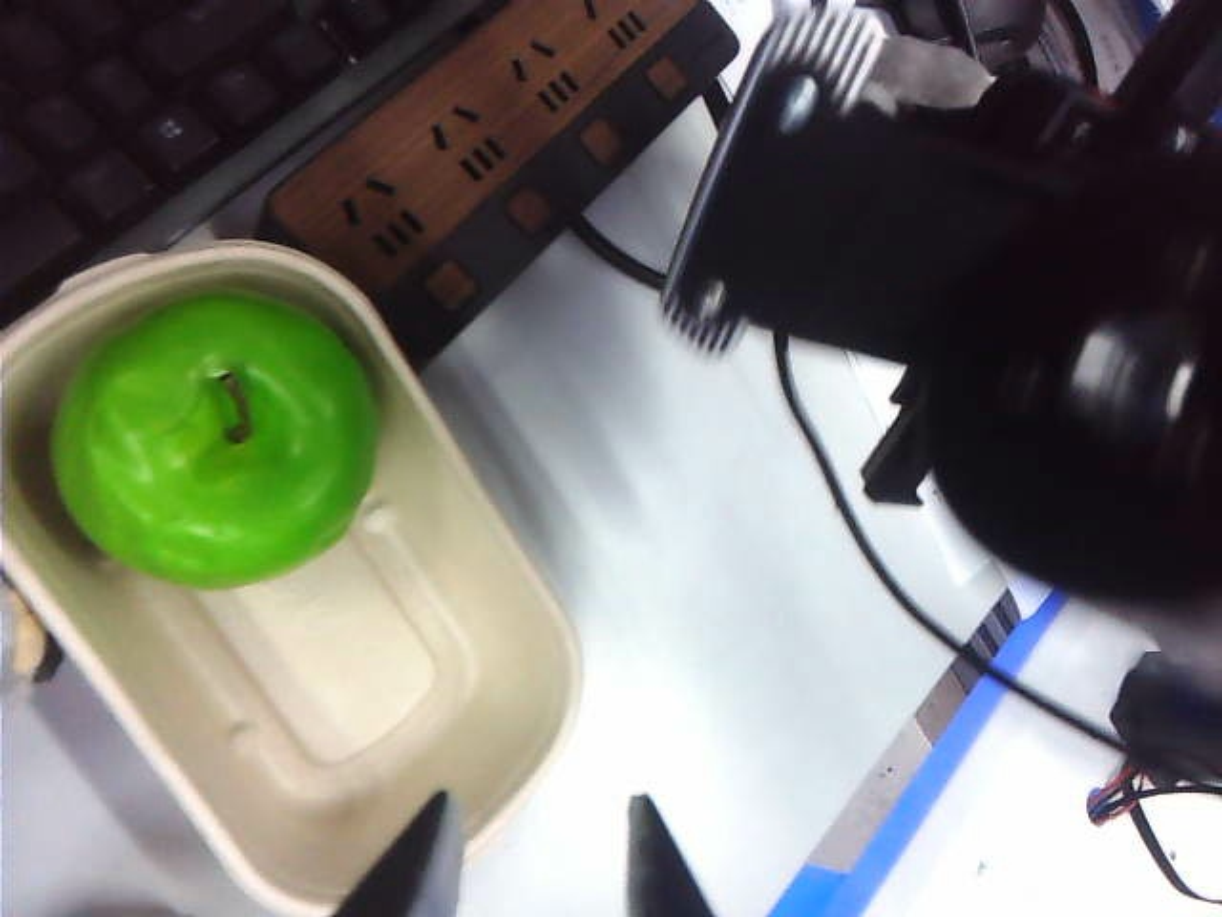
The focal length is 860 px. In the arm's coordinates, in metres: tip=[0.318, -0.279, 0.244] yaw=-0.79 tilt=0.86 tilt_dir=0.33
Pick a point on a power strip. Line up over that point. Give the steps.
Power strip: pixel (434, 201)
Going straight down, the gripper lands at: (300, 715)
Gap right in the picture ≈ 0.019 m
Gap up in the picture ≈ 0.167 m
Picture right, in the arm's axes = (cos(yaw), sin(yaw)) = (cos(-0.79), sin(-0.79)) = (0.704, -0.710)
Picture up, in the arm's axes = (-sin(yaw), cos(yaw)) = (0.710, 0.704)
Move = gap right × picture right + gap up × picture up = 0.019 × (0.704, -0.710) + 0.167 × (0.710, 0.704) = (0.132, 0.104) m
Goal = tip + move = (0.318, -0.279) + (0.132, 0.104) = (0.450, -0.175) m
Length of the move = √(0.132² + 0.104²) = 0.168 m
Lined up before moving (within 0.02 m)? 0.168 ≥ 0.02, so no
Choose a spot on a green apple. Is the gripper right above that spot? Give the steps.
Green apple: pixel (214, 438)
Going straight down, the gripper lands at: (300, 715)
Gap right in the picture ≈ -0.036 m
Gap up in the picture ≈ 0.070 m
Picture right, in the arm's axes = (cos(yaw), sin(yaw)) = (cos(-0.79), sin(-0.79)) = (0.704, -0.710)
Picture up, in the arm's axes = (-sin(yaw), cos(yaw)) = (0.710, 0.704)
Move = gap right × picture right + gap up × picture up = -0.036 × (0.704, -0.710) + 0.070 × (0.710, 0.704) = (0.024, 0.075) m
Goal = tip + move = (0.318, -0.279) + (0.024, 0.075) = (0.342, -0.204) m
Length of the move = √(0.024² + 0.075²) = 0.079 m
Lined up (within 0.02 m)? 0.079 ≥ 0.02, so no
